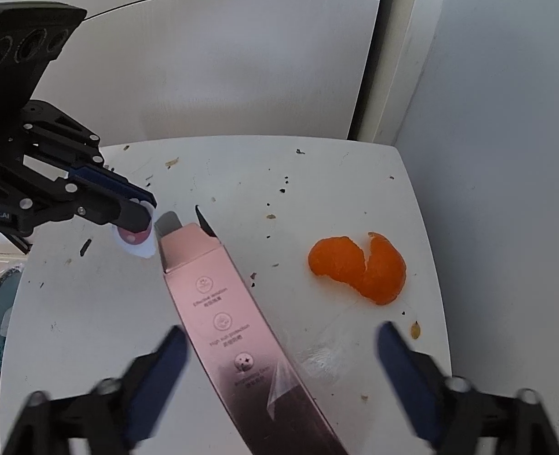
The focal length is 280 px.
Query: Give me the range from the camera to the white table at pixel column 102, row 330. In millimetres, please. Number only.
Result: 165
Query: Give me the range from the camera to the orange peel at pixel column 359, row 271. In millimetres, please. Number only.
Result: 177
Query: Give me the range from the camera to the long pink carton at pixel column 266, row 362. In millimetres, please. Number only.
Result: 102
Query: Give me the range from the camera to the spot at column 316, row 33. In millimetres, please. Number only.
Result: 243
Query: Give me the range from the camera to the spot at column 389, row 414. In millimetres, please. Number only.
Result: 141
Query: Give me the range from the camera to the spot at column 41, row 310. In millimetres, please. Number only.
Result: 167
